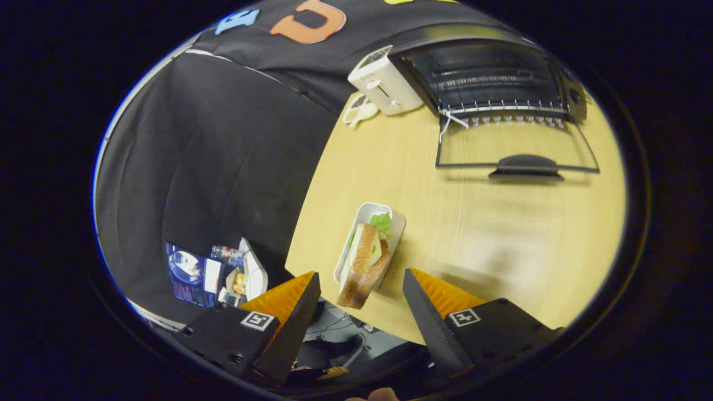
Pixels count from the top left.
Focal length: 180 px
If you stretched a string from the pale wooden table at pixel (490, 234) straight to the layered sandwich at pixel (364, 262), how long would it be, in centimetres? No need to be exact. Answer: 18 centimetres or so.
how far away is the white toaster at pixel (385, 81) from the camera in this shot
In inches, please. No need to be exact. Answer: Depth: 11 inches.
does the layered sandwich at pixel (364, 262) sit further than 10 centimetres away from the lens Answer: Yep
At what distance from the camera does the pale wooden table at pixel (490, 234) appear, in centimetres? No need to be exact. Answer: Looks like 20 centimetres.
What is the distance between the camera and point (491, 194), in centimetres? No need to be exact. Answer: Its depth is about 22 centimetres.
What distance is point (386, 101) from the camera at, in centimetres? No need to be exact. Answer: Point (386, 101) sits about 34 centimetres away.
